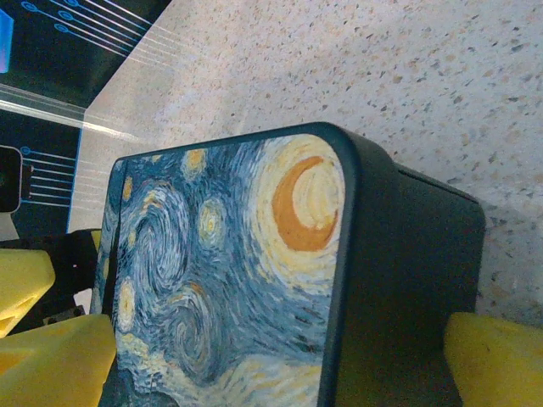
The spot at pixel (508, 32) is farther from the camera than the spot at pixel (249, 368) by 0.035 metres.
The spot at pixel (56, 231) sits 0.750 metres from the camera.
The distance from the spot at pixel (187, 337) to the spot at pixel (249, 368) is 0.031 metres.
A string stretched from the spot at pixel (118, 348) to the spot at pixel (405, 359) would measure 0.123 metres.
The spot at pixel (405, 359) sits 0.076 metres from the camera.
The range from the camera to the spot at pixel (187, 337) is 0.100 metres.
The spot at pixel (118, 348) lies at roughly 0.145 metres from the camera.
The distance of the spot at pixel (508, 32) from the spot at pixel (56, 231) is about 0.866 metres.
